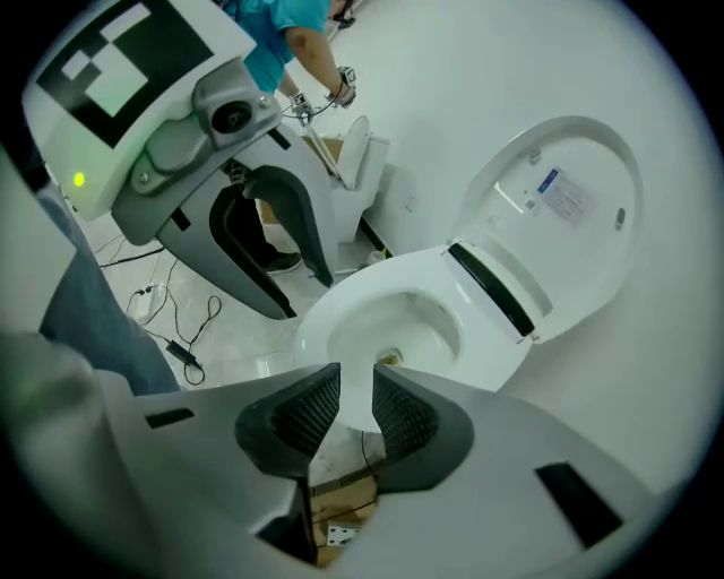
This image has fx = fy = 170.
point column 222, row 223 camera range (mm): 81
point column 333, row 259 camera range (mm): 127
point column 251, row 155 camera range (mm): 73
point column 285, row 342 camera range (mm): 687
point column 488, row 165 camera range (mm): 335
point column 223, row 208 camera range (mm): 79
